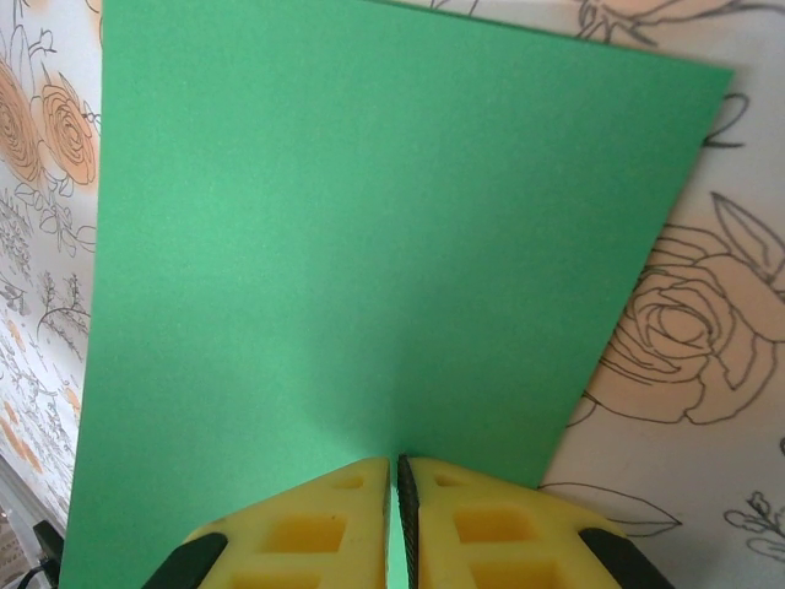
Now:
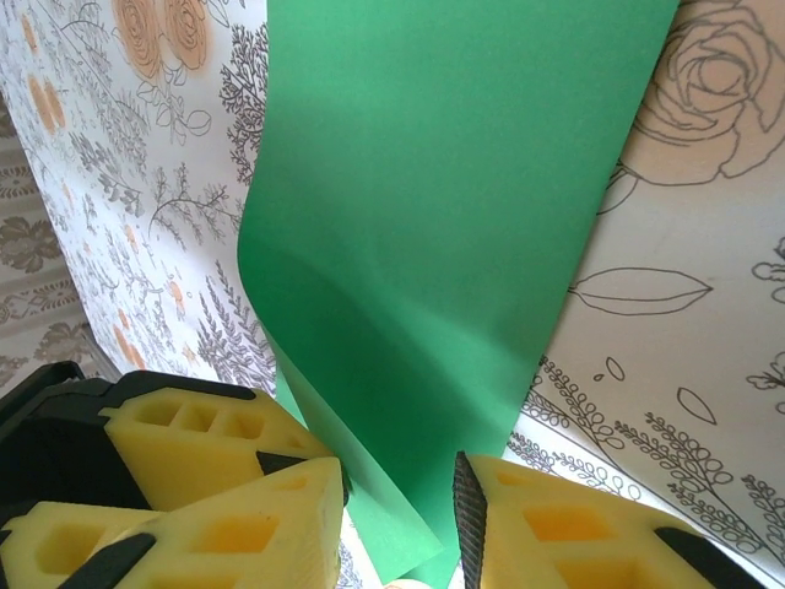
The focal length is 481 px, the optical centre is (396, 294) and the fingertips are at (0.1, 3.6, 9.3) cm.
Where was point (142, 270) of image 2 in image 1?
[31, 369]
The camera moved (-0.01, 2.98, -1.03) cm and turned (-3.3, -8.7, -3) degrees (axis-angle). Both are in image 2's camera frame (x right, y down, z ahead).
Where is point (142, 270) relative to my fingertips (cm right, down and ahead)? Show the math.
Match in image 1: (31, 369)
Lens distortion: small
Without the rotation = (31, 369) rotated by (3.3, 8.7, 3) degrees = (134, 320)
Parallax in y = 320 - 270 = 50 px
Pixels from centre = 320 - 294 = 26 px
Depth = (focal length * move down - pixels from centre * move ahead) / parallax = (481 * 2.98 - 26 * (-1.03)) / 50 = (1433.38 - (-26.78)) / 50 = 1460.16 / 50 = 29.2 cm
Right of the camera = (x - centre x) * depth / focal length = (142 - 396) * 29.2 / 481 = -15.4 cm
Down from the camera = (y - centre y) * depth / focal length = (270 - 294) * 29.2 / 481 = -1.5 cm
Offset = (right, down, depth) - fingertips = (-15.4, -1.5, 29.2) - (0.1, 3.6, 9.3) = (-15.5, -5.1, 19.9) cm
Would closing now pinch that exact spot? no
